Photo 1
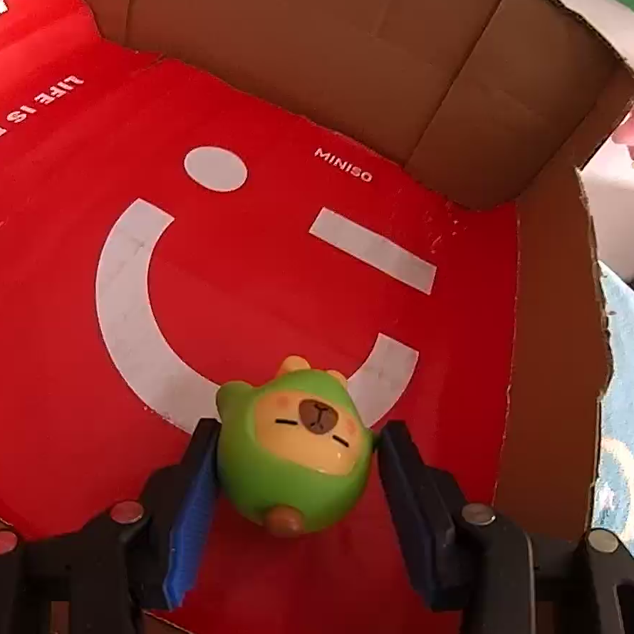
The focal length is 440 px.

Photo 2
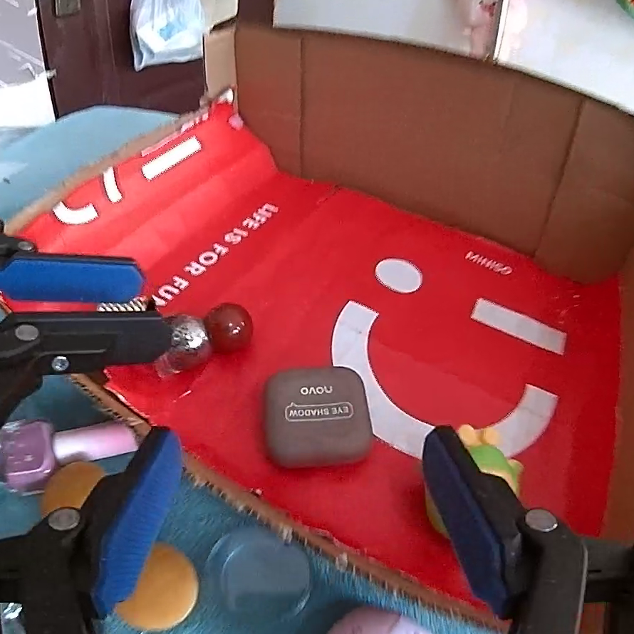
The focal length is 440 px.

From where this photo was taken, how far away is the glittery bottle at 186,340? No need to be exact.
about 21 centimeters
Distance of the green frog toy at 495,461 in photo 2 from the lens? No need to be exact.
about 15 centimeters
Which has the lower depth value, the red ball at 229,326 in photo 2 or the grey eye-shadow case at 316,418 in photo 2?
the grey eye-shadow case
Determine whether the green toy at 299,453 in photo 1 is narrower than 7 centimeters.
yes
